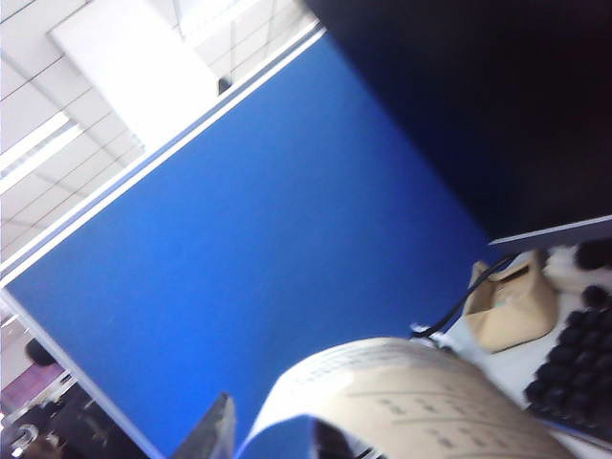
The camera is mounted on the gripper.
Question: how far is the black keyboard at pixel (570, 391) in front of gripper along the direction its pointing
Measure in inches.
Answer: about 6.3 inches

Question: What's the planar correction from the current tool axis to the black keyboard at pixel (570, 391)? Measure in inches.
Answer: 8.0 inches to the right / 7.8 inches down

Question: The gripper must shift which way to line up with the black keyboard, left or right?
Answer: right

